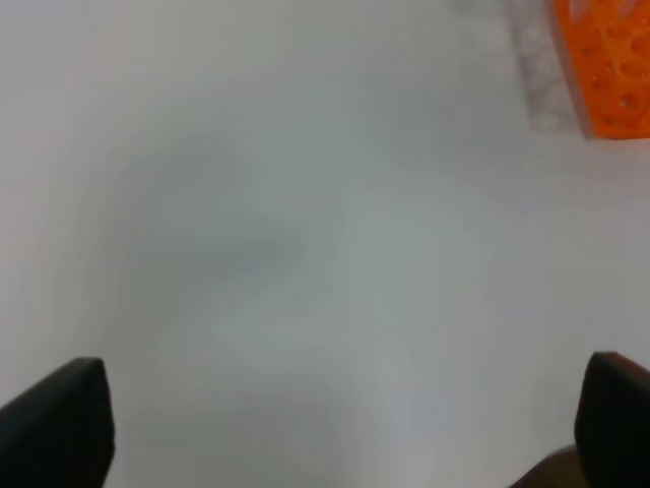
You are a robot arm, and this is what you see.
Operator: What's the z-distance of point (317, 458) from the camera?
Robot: The camera is 0.363 metres from point (317, 458).
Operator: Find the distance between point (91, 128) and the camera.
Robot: 0.465 metres or so.
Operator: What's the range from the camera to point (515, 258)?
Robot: Somewhere near 0.410 metres.
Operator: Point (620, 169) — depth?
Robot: Its depth is about 0.445 metres.
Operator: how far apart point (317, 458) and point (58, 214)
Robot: 0.247 metres or so.
